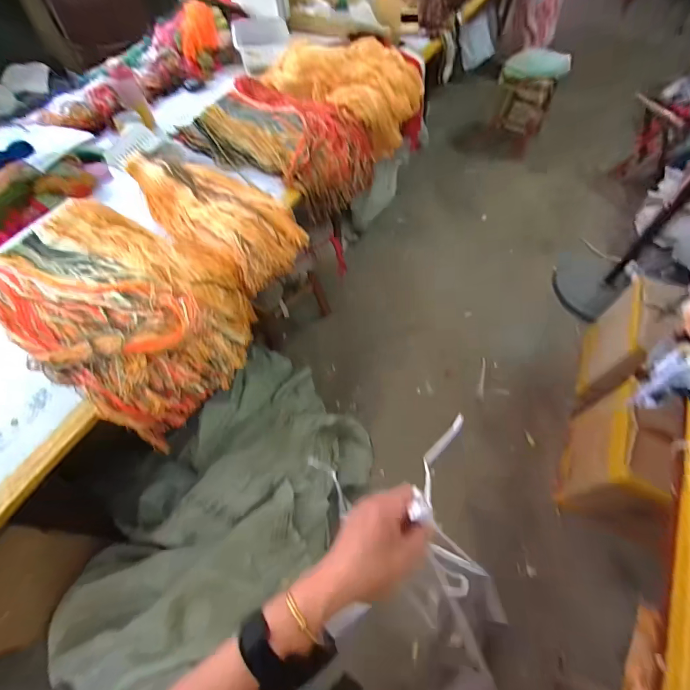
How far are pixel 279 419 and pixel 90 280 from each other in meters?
0.653

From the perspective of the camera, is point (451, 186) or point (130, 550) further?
point (451, 186)

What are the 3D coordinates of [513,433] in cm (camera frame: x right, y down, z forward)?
(62.2, 32.5, 137.3)

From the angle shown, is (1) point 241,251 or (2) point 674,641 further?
(1) point 241,251

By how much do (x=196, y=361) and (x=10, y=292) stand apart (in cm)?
38.8

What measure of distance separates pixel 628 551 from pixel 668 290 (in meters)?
0.838

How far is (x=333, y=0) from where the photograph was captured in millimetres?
1600

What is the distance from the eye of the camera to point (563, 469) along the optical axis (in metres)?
1.273

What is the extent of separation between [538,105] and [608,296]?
131.9cm

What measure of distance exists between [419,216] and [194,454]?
5.627 feet

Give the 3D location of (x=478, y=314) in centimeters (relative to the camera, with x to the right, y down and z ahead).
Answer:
(55.7, -12.6, 155.5)

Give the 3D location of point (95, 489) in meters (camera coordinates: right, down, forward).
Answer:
(-0.676, 0.393, 1.009)

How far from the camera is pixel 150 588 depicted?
860mm

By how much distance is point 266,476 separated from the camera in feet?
3.417

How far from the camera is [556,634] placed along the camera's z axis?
3.572 feet

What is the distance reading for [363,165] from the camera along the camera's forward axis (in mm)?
1146

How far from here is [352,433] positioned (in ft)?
4.247

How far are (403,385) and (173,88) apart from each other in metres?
1.478

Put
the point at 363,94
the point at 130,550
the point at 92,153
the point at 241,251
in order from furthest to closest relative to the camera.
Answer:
the point at 363,94, the point at 92,153, the point at 130,550, the point at 241,251

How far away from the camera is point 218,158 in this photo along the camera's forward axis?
3.863 ft

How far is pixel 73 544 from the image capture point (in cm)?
96.2

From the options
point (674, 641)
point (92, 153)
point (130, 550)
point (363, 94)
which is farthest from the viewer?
point (363, 94)

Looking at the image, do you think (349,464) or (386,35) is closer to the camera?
(349,464)
